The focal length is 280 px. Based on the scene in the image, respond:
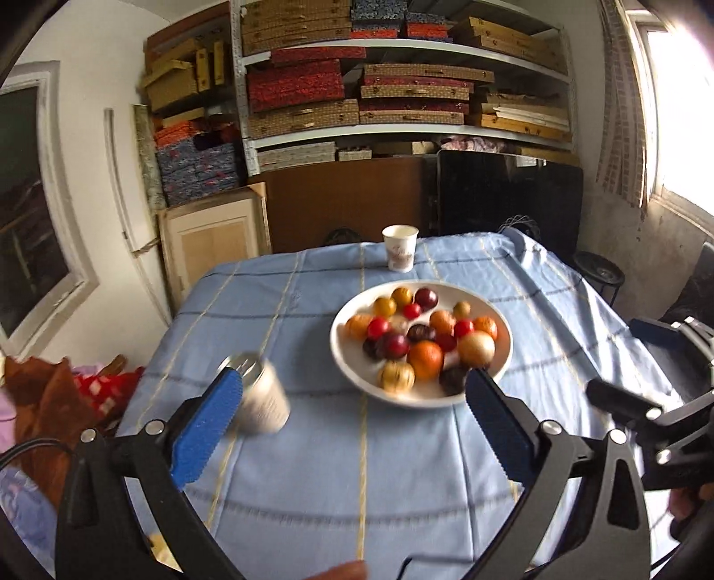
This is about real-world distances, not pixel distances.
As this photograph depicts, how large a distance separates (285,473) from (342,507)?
7.3 cm

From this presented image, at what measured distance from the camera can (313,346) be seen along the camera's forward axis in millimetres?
411

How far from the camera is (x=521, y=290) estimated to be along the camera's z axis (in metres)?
0.481

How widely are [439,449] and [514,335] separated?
0.233 metres

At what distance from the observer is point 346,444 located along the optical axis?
0.274 meters

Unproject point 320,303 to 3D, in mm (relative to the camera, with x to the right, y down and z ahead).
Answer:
(-60, 17, 507)

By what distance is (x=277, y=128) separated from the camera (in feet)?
3.657

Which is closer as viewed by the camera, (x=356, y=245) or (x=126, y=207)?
(x=356, y=245)

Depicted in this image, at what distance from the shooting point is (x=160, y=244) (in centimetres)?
132.0

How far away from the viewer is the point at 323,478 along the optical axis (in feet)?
0.786

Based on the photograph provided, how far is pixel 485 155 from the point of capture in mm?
1104

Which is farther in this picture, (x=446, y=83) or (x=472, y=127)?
(x=472, y=127)

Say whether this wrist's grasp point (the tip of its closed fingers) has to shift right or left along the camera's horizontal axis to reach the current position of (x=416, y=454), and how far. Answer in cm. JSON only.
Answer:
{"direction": "right", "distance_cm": 6.8}

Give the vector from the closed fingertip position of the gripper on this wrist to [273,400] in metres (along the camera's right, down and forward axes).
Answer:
(-0.085, 0.079, 0.139)

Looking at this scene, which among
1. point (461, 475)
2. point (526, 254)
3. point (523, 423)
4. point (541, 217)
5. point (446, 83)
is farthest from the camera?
point (541, 217)

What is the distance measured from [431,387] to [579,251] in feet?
5.497

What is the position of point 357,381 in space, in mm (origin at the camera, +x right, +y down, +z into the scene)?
(5, 101, 308)

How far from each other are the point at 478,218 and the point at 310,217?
85.6cm

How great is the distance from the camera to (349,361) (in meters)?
0.359

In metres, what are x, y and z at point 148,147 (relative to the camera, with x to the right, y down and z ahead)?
(-1.174, -0.842, 1.080)

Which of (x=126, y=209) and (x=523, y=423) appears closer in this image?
(x=523, y=423)

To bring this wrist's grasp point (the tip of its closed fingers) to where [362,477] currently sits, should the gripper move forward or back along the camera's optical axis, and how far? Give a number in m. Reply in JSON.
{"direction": "forward", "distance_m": 0.108}

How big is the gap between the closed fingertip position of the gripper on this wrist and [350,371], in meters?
0.198

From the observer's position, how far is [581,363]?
301mm

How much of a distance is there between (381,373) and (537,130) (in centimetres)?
158.1

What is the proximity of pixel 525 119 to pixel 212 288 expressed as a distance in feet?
5.294

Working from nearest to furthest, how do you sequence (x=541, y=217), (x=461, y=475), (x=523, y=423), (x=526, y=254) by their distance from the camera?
(x=523, y=423)
(x=461, y=475)
(x=526, y=254)
(x=541, y=217)
